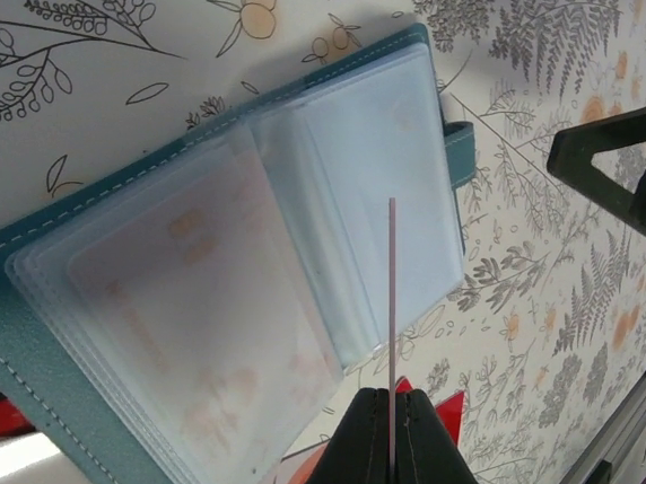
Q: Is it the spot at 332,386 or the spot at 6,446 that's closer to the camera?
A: spot at 6,446
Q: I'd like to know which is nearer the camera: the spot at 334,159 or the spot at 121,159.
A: spot at 121,159
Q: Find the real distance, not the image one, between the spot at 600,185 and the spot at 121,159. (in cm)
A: 14.7
